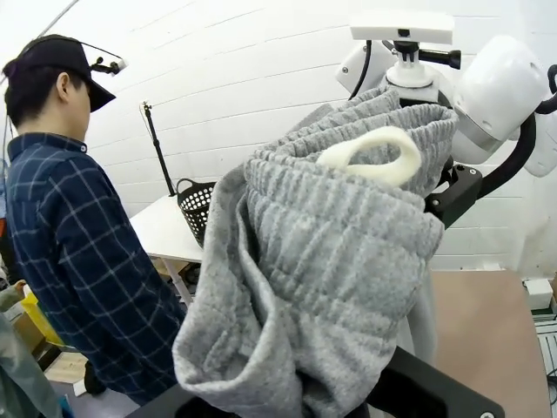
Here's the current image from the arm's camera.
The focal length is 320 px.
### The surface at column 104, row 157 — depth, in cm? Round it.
Estimated at 240 centimeters.

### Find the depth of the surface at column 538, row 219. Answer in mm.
Maybe 1362 millimeters.

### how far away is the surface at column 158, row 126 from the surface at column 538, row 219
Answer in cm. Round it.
About 251 centimeters apart.

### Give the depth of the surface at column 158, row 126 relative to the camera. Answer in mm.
Depth: 2042 millimeters.

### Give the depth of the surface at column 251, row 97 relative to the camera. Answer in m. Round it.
1.71 meters or so.

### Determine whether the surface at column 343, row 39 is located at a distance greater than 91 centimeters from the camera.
Yes.

